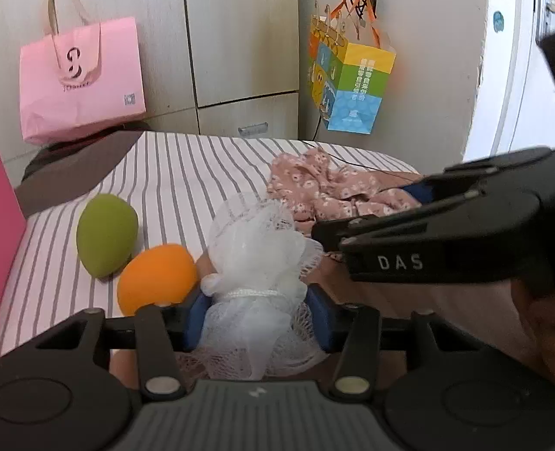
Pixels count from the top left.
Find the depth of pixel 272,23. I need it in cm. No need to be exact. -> Looks like 82cm.
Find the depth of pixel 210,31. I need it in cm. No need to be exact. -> Looks like 76cm.
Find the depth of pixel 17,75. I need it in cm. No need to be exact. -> Looks like 56cm.
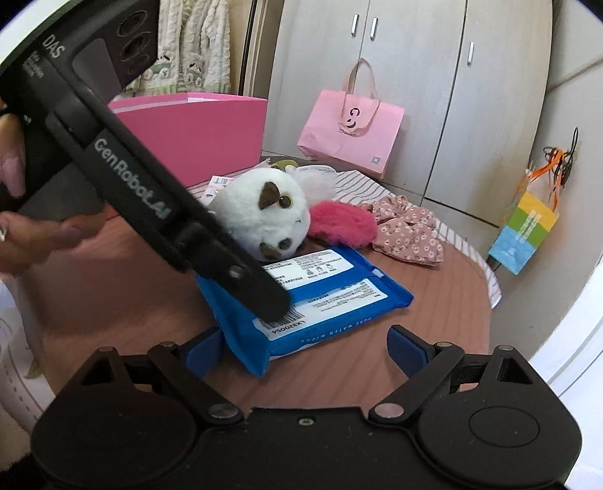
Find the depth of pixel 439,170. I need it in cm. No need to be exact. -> Looks like 89cm.
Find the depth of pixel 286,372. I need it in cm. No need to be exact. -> Looks like 15cm.
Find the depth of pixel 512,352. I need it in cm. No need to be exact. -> Looks like 8cm.
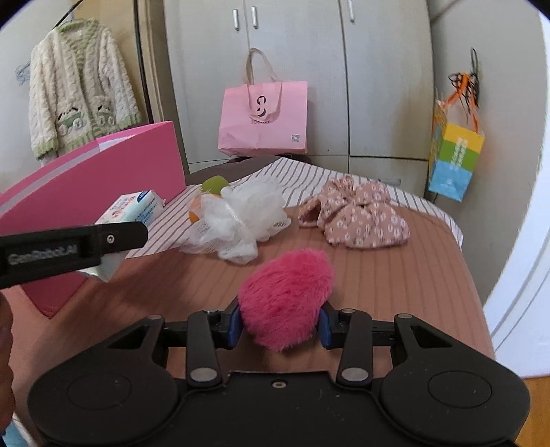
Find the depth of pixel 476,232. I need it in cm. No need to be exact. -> Looks like 52cm.
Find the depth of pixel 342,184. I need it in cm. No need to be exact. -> Looks like 26cm.
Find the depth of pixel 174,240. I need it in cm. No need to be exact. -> Looks like 26cm.
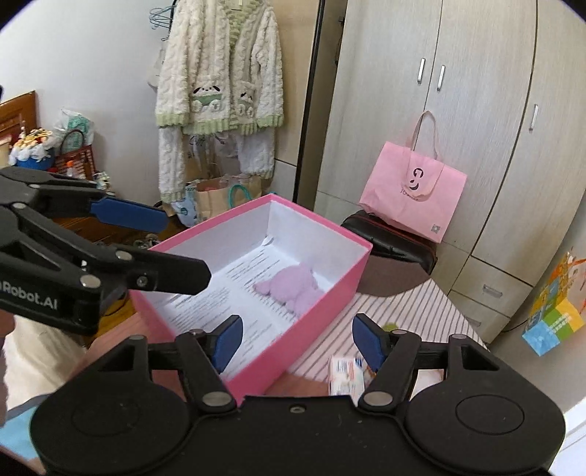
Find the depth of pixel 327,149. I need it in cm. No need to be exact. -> Looks like 104cm.
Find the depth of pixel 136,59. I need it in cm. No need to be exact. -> Looks like 96cm.
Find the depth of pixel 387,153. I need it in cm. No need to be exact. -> Looks like 86cm.
